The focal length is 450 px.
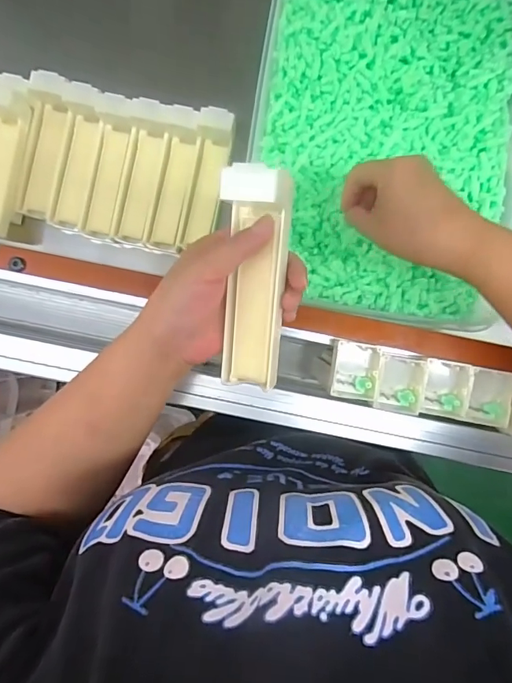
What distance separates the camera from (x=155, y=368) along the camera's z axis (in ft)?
0.981

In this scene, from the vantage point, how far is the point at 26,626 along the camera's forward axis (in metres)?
0.197

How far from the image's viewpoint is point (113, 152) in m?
0.480

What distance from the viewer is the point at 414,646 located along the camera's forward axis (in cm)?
19.2

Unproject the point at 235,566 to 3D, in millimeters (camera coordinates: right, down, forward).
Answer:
(-10, 109, 220)

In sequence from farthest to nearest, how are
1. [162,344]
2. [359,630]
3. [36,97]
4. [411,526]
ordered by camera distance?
[36,97], [162,344], [411,526], [359,630]

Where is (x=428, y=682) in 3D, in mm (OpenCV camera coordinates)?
(68, 134, 179)

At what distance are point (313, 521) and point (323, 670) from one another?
0.224 ft

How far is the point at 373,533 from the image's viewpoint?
0.236m

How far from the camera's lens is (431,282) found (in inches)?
16.27

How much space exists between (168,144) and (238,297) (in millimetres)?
268

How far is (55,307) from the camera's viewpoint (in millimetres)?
500

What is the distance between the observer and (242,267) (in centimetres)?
29.8

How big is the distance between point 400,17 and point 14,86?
0.383 m

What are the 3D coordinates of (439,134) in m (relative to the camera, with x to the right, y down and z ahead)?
(0.178, -0.200, 0.430)

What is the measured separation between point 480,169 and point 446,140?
0.043 metres

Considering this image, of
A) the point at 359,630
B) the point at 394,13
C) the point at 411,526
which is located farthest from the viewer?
the point at 394,13

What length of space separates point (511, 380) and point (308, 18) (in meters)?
0.366

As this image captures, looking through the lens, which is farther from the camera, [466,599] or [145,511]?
[145,511]

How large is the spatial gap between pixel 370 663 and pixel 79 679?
0.376 feet

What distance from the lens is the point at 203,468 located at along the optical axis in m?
0.290

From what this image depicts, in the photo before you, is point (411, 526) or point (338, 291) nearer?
point (411, 526)

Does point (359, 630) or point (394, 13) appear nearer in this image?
point (359, 630)
